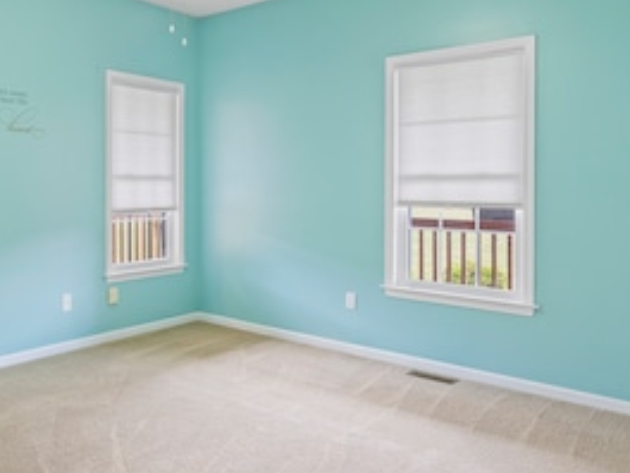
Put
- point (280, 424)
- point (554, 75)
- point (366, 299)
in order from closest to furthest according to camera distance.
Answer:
point (280, 424) → point (554, 75) → point (366, 299)

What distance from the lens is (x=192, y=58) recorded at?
5.50 metres

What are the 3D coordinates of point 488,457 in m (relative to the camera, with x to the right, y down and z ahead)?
(0.72, 0.98, 3.37)

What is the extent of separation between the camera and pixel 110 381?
155 inches

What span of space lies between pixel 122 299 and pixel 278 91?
207 centimetres

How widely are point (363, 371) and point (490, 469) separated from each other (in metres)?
1.40

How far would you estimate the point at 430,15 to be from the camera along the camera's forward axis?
14.7ft

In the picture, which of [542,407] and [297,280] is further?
[297,280]

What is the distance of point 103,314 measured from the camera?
4.79 m

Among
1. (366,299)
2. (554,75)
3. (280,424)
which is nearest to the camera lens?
(280,424)

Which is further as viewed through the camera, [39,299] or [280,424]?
[39,299]

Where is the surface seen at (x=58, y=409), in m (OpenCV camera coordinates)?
(-1.41, 0.95, 3.40)

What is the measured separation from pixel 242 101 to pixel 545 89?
2255mm

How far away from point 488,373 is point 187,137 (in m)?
2.87

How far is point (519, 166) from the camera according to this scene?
4.34 meters

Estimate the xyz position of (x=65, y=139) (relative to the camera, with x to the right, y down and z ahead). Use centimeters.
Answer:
(-180, -69, 433)

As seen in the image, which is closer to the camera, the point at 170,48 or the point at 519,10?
the point at 519,10

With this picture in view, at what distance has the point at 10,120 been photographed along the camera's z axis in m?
3.92

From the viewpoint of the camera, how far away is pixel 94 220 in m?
4.62

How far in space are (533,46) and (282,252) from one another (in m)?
2.25

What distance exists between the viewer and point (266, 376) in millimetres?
4295

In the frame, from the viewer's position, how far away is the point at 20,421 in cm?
319

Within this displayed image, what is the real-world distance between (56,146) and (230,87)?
1.71m
